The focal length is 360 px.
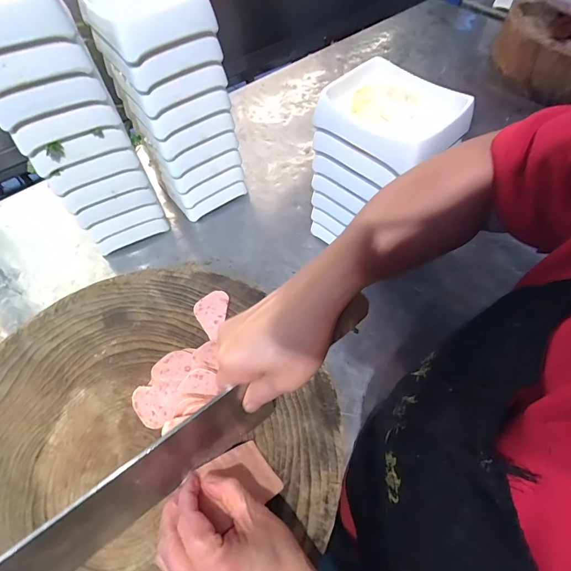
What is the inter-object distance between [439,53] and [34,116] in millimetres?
911

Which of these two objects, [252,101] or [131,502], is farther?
[252,101]

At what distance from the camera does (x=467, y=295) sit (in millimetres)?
576

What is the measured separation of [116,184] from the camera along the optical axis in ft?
1.772

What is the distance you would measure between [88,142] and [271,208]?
1.017 ft

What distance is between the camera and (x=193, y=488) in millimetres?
289

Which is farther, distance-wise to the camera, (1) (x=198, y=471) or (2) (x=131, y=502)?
(1) (x=198, y=471)

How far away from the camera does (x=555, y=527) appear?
6.68 inches

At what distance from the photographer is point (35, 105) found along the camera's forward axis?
41.9cm

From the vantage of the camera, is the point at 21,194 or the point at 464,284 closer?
the point at 464,284

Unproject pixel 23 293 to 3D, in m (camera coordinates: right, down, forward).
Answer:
(-0.440, 0.013, 0.600)

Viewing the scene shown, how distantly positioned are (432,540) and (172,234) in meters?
0.591

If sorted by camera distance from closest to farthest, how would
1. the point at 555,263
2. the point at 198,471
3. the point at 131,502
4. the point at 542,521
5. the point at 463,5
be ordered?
the point at 542,521
the point at 555,263
the point at 131,502
the point at 198,471
the point at 463,5

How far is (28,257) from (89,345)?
342mm

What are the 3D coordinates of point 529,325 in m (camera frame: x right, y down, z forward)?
(0.160, 0.026, 0.235)

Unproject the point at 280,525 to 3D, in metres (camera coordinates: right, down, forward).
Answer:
(-0.004, 0.190, 0.282)

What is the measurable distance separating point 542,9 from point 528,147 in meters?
0.849

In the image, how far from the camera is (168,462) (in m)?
0.305

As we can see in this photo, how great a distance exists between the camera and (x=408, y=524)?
24.8cm

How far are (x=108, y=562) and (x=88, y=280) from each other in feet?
1.415

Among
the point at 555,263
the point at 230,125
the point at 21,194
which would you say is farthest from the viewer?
the point at 21,194

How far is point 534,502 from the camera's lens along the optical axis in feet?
0.584

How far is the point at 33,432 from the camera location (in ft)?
1.192
